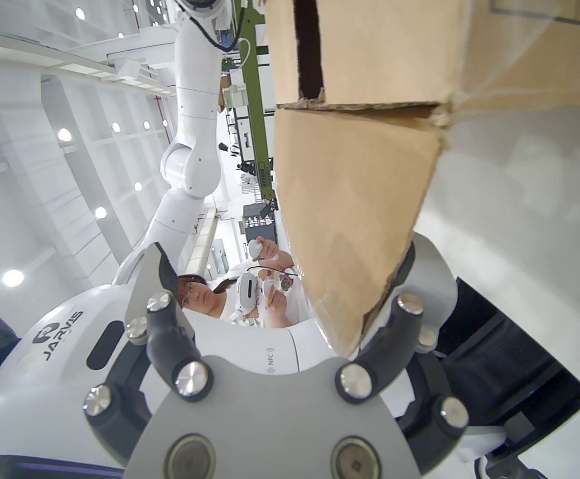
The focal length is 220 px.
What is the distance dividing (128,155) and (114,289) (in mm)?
5940

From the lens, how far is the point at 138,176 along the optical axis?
513.2cm

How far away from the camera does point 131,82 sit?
15.932ft

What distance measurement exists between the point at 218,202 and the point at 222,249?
57.70 inches

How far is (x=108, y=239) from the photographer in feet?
14.925

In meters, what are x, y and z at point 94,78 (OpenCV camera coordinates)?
(-3.930, -3.147, 4.115)

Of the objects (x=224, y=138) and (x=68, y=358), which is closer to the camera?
(x=68, y=358)

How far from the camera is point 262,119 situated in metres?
0.797

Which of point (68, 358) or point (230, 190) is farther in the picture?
point (230, 190)

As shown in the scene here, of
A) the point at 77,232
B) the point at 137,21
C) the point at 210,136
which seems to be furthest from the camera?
the point at 137,21

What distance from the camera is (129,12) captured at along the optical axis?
458.2 cm

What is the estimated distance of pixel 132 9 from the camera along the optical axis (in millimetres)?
4549

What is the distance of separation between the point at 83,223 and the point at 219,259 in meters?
3.455

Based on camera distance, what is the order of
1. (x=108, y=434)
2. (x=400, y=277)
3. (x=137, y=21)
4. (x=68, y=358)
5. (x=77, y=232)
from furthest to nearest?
(x=137, y=21) → (x=77, y=232) → (x=68, y=358) → (x=400, y=277) → (x=108, y=434)

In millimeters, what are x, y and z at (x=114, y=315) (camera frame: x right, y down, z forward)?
(-242, 123, 297)

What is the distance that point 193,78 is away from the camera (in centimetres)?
37.9

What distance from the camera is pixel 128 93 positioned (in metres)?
5.071

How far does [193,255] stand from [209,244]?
0.567 meters

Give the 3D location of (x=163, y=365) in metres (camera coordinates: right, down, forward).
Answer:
(-0.036, 0.040, 0.062)

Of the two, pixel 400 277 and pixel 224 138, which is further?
pixel 224 138

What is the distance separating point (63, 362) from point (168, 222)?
11.76 inches

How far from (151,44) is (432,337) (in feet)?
21.194

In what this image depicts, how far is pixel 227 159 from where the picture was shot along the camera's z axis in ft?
20.046
